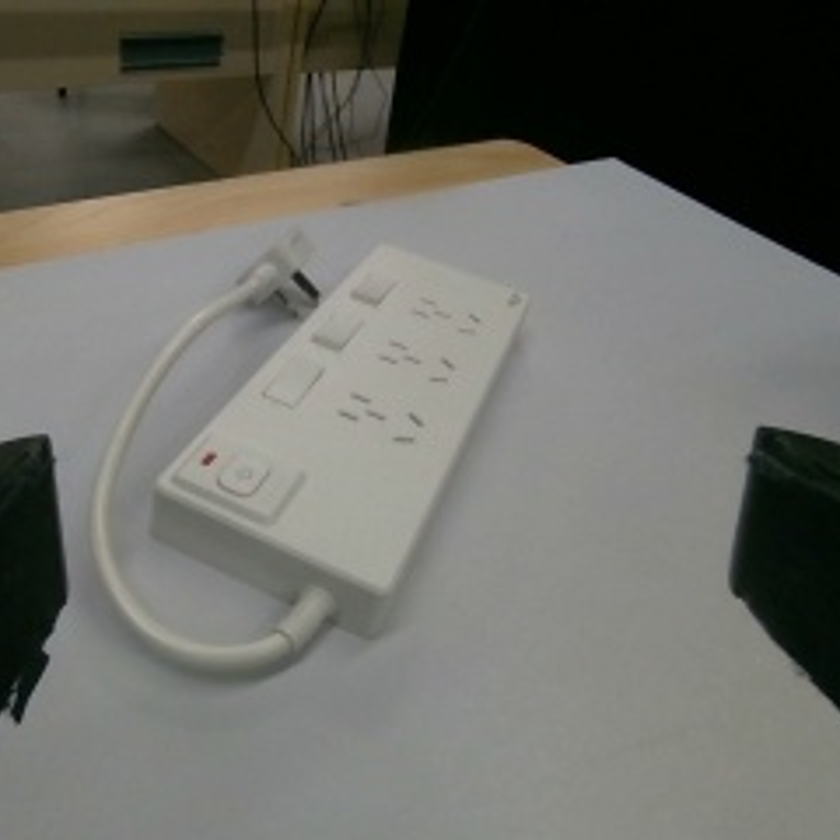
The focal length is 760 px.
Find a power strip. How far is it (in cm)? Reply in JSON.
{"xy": [299, 488], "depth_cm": 25.9}
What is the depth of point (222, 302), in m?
0.31
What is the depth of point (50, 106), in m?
2.21
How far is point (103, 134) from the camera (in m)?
2.11
